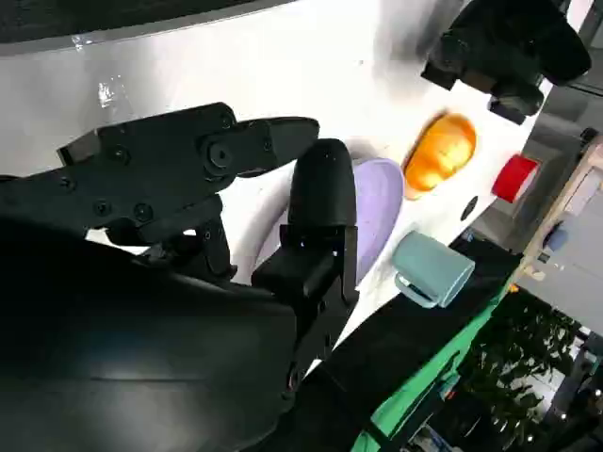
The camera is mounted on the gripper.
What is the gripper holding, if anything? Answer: The gripper doesn't appear to be holding anything, though its fingers are in front of a purple plate.
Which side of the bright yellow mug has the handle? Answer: The mug is pale blue-green, not yellow.
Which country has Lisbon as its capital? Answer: Lisbon is the capital of Portugal.
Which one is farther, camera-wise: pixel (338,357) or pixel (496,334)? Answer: pixel (496,334)
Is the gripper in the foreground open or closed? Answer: The gripper's fingers look closed or nearly closed, with their tips close together.
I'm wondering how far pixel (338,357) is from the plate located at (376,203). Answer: roughly 60.9 centimeters
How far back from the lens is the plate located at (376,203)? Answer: roughly 38.3 centimeters
